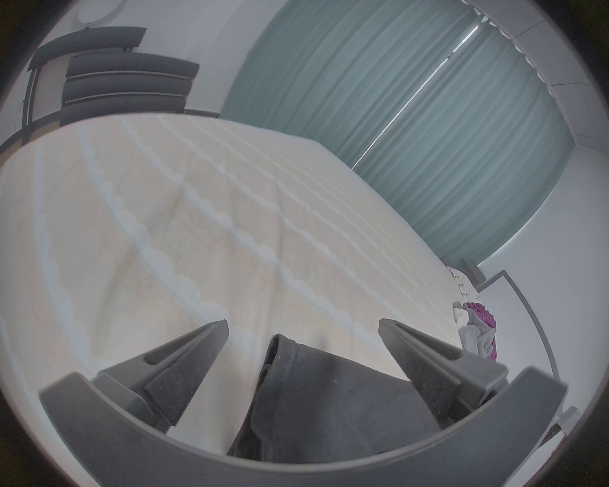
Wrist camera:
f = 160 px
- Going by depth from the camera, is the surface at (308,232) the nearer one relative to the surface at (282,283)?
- No
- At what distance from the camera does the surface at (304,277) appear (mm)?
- 180 millimeters
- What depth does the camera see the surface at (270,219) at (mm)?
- 213 millimeters
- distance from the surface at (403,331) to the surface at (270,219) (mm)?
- 188 millimeters
